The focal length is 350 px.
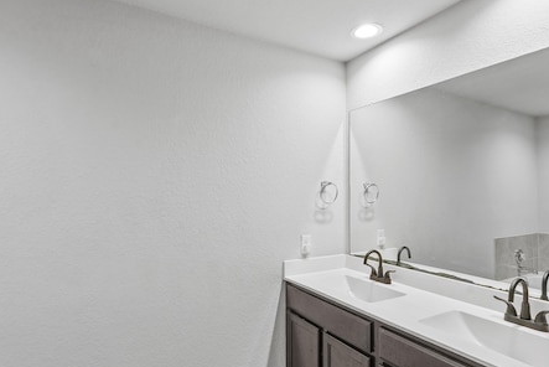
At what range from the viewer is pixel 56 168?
1728 millimetres

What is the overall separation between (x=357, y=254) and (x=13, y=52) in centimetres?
235

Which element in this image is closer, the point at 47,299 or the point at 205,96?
the point at 47,299

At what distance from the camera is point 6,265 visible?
161cm

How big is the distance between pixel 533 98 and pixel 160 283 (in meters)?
2.12

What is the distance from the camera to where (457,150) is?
6.57 ft

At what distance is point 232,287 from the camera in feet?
7.15

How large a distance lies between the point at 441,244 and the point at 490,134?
0.67 metres

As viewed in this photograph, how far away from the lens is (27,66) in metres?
1.68

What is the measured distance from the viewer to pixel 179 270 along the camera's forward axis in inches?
79.4

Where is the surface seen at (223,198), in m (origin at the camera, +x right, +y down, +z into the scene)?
(-0.32, 0.10, 2.18)

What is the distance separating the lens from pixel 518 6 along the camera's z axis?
5.39ft

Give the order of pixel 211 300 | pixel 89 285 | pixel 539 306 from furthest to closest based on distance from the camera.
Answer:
pixel 211 300 → pixel 89 285 → pixel 539 306

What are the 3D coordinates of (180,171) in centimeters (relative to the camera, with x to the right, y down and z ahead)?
(-55, -7, 205)

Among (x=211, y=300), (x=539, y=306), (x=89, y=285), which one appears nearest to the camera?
(x=539, y=306)

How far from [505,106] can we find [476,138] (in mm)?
209

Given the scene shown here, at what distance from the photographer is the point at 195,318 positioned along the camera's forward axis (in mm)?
2049

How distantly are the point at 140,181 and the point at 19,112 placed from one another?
627mm

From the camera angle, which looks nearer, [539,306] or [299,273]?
[539,306]

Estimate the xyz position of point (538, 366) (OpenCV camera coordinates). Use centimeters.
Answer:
(106, 74, 138)

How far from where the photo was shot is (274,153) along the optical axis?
2.36 meters

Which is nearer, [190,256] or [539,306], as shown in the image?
[539,306]

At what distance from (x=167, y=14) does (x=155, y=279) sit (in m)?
1.51
